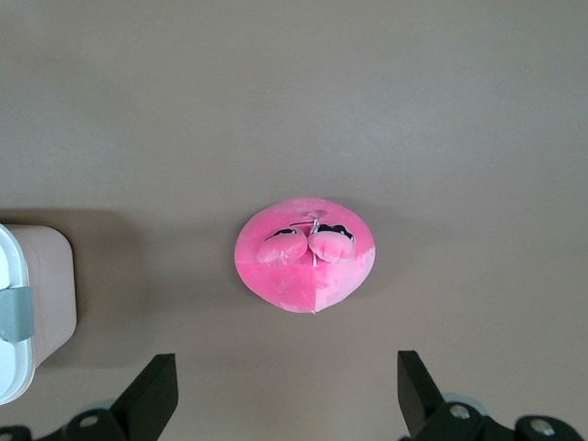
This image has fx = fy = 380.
1. The lid at (x=16, y=297) sits toward which compass direction, east or west, if this photo was taken with the camera level and looking north?
West
2. Suppose the robot wants the lid at (x=16, y=297) dead centre in its view. Should it rotate the camera left or right?
Left
